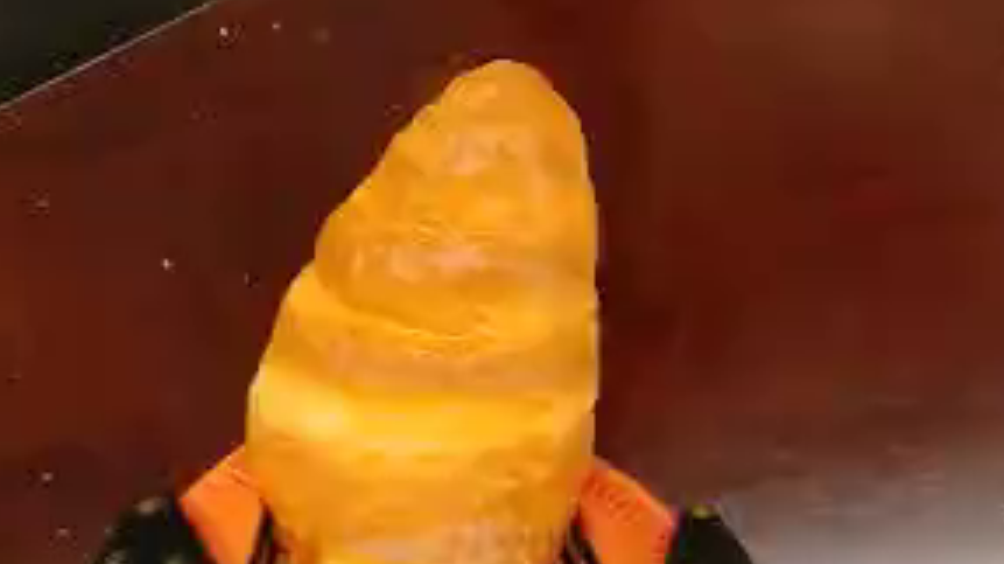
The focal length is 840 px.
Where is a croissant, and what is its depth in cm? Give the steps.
Pixel: (421, 408)
Endpoints: (257, 376), (596, 376)
Size in the image = 596 - 257 = 339 px
Actual size ≈ 6.0 cm
Distance from the camera = focal length · actual size / size in the image = 840 · 6.0 / 339 = 14.9 cm
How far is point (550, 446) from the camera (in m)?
0.14
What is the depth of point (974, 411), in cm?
16.3
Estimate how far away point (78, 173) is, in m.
0.17
